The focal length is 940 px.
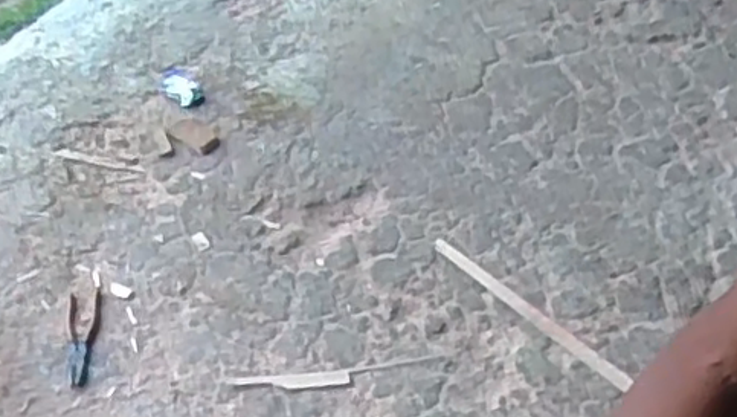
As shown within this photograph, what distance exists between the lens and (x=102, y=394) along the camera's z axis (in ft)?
4.79

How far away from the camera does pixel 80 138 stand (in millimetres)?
1838

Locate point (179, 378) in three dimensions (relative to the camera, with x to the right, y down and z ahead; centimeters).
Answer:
(-29.9, 26.7, 148.6)

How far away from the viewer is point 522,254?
5.373 ft

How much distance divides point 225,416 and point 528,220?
25.03 inches

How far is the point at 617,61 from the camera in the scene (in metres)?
1.99

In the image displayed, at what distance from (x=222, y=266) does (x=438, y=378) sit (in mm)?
427

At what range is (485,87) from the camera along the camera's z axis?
1922 mm

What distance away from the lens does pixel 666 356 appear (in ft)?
1.32

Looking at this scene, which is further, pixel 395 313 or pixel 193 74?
pixel 193 74

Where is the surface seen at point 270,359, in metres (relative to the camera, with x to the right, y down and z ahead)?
(-0.156, 0.242, 1.509)

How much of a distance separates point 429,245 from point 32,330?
26.88 inches

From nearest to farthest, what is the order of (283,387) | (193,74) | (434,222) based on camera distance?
(283,387) → (434,222) → (193,74)

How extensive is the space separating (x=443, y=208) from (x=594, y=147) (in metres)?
0.34

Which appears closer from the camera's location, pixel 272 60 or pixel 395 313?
pixel 395 313

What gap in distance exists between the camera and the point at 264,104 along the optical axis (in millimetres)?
1901

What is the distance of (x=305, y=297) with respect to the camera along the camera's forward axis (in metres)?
1.58

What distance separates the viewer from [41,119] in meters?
1.85

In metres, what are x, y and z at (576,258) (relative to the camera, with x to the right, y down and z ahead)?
(0.355, 0.086, 1.620)

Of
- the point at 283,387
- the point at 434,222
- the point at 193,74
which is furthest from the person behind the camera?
the point at 193,74

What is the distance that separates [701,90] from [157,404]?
122.5 cm

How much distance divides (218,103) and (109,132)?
224 mm

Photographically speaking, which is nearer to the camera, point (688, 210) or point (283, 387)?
point (283, 387)
